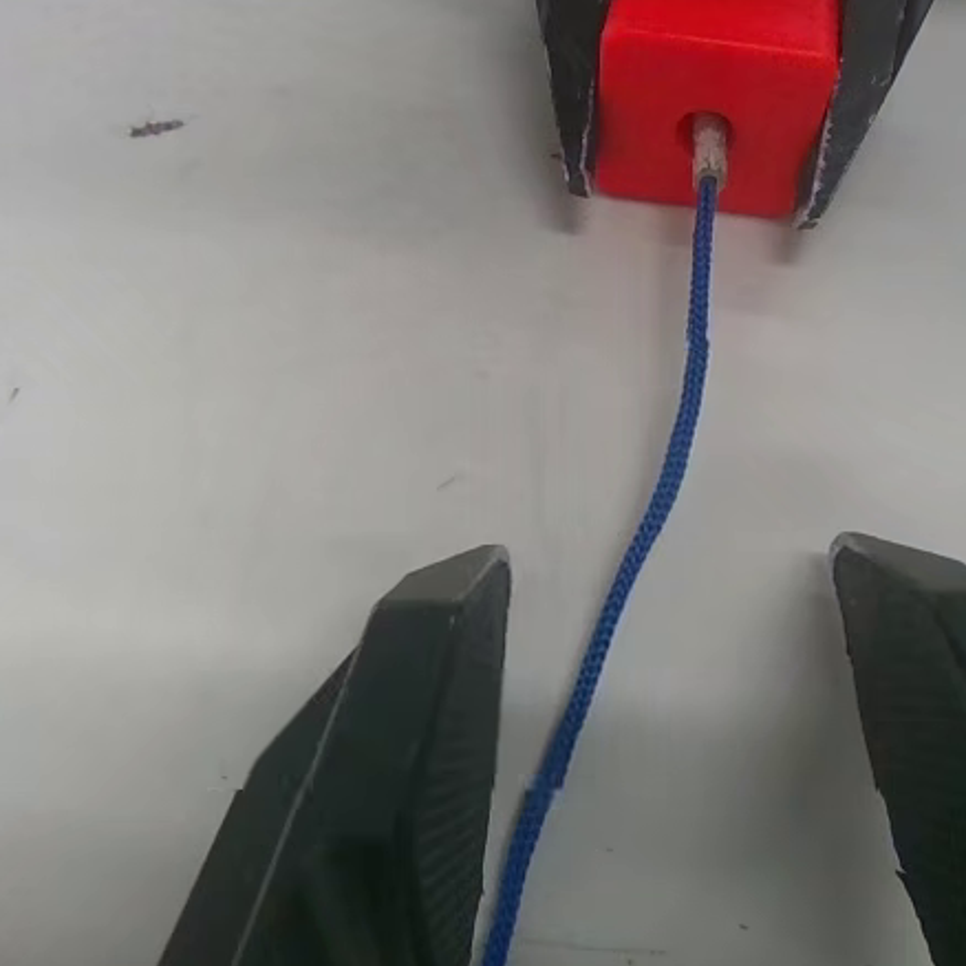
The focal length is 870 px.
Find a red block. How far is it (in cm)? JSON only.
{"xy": [735, 40], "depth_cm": 10.6}
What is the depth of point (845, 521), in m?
0.108
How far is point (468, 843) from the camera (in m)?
0.072
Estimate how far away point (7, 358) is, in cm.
11.7
